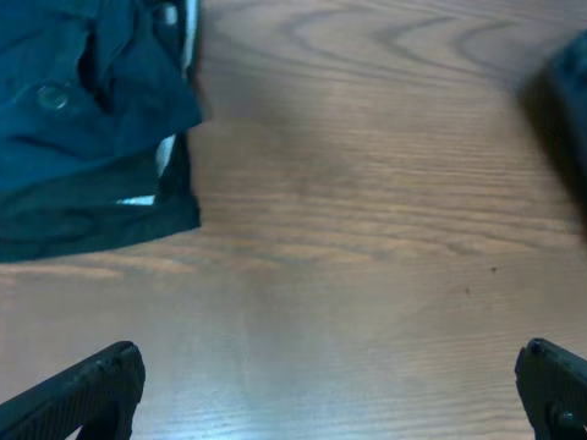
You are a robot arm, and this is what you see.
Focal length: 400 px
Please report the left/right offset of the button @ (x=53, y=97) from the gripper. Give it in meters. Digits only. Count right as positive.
-0.183
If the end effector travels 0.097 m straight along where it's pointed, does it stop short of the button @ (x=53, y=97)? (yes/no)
yes
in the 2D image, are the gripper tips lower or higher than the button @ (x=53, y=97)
lower
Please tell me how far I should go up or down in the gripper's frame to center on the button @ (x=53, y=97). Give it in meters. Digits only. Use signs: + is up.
0.031
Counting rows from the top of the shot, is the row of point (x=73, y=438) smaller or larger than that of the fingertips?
larger
